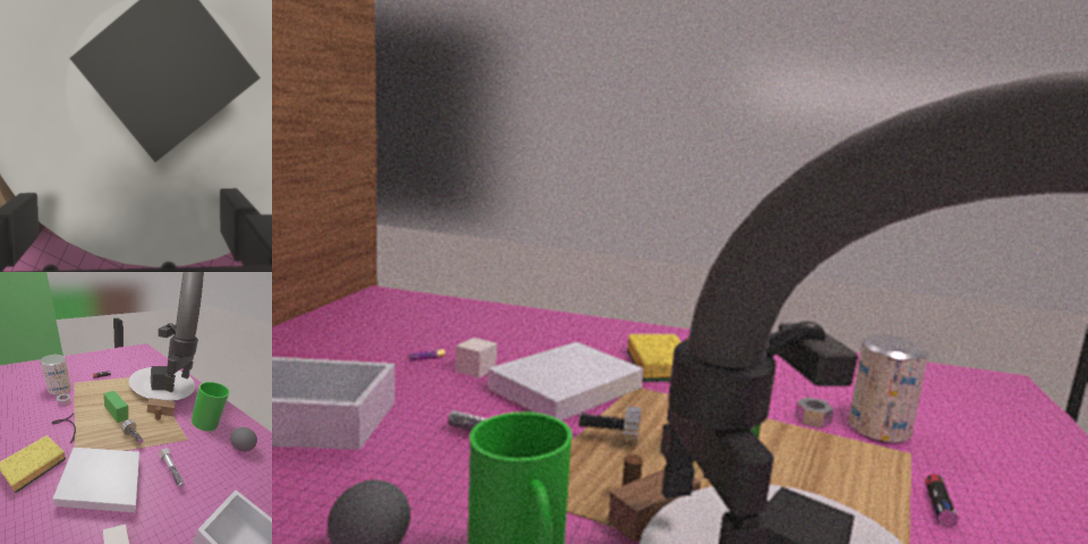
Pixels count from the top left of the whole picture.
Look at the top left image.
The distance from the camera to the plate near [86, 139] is 0.180 m.
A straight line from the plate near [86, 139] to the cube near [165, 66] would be 0.090 m long.
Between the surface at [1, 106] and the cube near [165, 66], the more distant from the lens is the surface at [1, 106].
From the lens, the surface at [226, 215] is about 0.122 m away.
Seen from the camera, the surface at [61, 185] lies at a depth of 0.175 m.
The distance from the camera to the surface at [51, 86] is 0.173 m.
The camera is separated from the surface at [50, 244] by 0.201 m.
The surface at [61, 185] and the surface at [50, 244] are 0.053 m apart.
